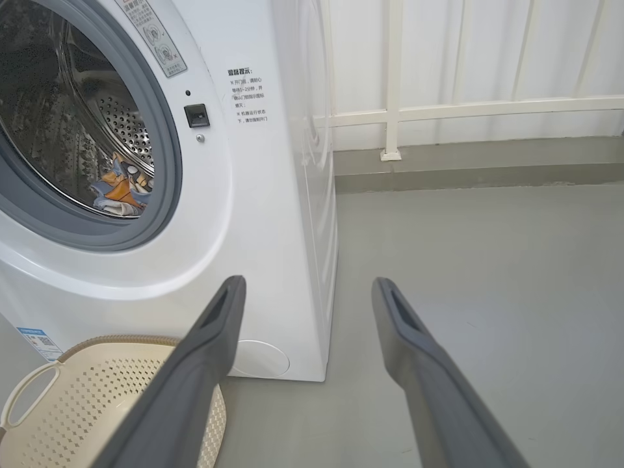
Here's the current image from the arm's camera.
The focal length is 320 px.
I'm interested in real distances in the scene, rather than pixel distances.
Q1. What's the as-the-crow-flies distance from the spot at (x=368, y=196) to the spot at (x=442, y=21)?
A1. I'd say 57.0 cm.

Q2. what's the real distance the spot at (x=43, y=288) to the spot at (x=515, y=88)
A2. roughly 132.0 cm

Q3. Is the spot at (x=374, y=103) in excess of 46 cm from the lens? Yes or no?
A3. yes

Q4. How far is the spot at (x=419, y=64) located from the spot at (x=42, y=386)?
A4. approx 122.4 cm

